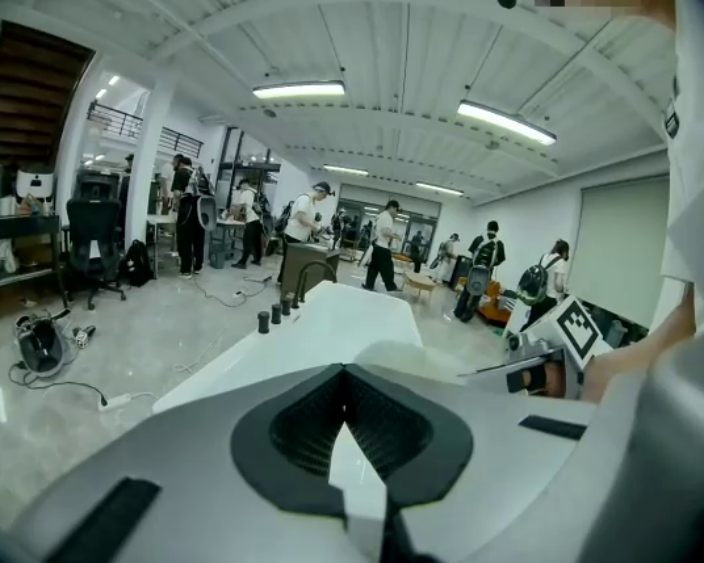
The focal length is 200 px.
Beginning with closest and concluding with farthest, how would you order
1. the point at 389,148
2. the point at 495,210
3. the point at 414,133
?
1. the point at 414,133
2. the point at 389,148
3. the point at 495,210

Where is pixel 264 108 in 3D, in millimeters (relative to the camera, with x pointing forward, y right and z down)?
(2503, -1466, -2954)

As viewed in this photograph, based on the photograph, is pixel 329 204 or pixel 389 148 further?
pixel 329 204

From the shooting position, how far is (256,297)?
2316 mm

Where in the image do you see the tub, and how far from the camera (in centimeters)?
[347, 315], 160.9 centimeters

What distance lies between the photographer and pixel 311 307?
1.218 meters

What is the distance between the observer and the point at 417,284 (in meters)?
3.314

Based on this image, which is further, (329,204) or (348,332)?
(329,204)

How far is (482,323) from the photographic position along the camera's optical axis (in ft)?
10.693

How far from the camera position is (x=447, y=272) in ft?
17.407

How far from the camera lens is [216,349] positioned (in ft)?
4.266

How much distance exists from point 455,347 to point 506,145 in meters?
3.010

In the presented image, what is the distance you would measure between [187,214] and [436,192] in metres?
5.352

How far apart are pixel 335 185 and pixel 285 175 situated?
145.3 centimetres

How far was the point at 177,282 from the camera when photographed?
6.643ft

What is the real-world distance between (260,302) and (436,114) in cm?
341.0

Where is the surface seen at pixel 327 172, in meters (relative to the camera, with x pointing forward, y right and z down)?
(4.835, -0.631, -2.916)

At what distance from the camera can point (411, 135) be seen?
2892 millimetres
